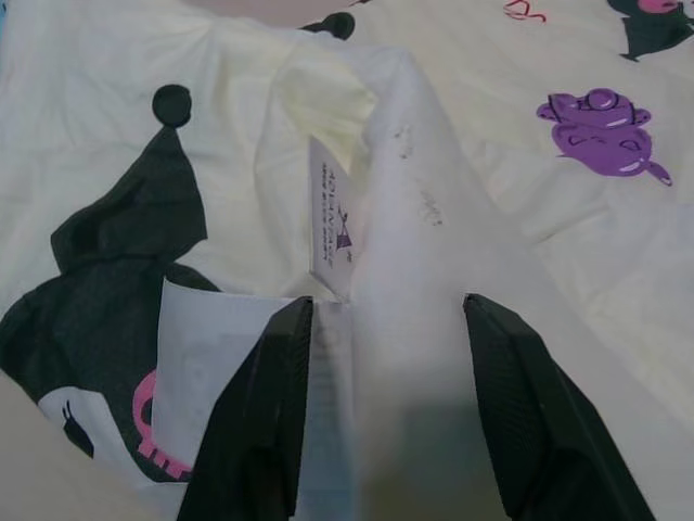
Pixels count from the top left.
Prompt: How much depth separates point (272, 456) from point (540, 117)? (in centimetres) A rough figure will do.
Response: Roughly 27cm

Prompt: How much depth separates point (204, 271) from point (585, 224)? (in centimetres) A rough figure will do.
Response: Roughly 8cm

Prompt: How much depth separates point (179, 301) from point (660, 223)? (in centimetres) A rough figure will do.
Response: Roughly 10cm

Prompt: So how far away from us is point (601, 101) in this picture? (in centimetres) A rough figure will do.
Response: Roughly 36cm

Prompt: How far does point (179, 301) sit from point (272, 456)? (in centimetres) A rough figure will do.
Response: Roughly 8cm

